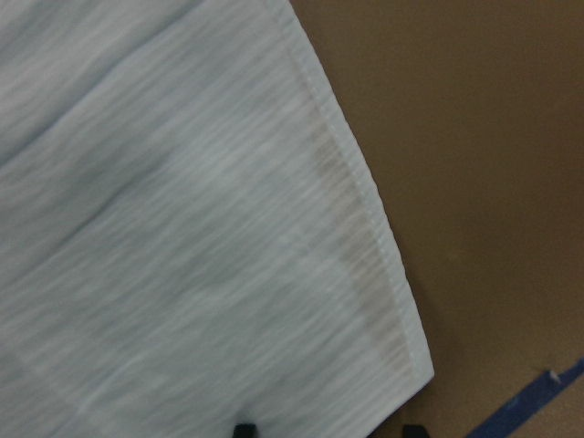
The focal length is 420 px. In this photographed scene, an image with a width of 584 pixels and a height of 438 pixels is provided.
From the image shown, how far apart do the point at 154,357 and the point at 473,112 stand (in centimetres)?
14.4

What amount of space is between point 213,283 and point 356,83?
89mm

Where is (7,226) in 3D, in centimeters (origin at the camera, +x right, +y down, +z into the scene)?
(-9.5, 0.3, 14.1)

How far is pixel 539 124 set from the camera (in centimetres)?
15.9

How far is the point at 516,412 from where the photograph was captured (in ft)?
0.503

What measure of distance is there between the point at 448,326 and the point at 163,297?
0.102 metres

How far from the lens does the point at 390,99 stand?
6.13 inches

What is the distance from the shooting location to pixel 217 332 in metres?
0.146

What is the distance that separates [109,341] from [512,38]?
183 mm

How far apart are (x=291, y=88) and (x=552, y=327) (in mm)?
130

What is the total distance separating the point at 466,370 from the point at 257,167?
0.105 metres

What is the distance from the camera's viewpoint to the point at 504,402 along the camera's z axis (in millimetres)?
153

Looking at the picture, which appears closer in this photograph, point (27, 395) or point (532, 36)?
point (27, 395)

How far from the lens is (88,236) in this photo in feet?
0.469

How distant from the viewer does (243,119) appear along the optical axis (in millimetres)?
150

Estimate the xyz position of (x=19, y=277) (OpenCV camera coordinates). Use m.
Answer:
(-0.091, 0.020, 0.140)

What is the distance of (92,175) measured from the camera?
0.472 feet

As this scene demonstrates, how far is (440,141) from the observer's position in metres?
0.156

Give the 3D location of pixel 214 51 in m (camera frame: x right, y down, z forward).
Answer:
(-0.028, -0.059, 0.150)
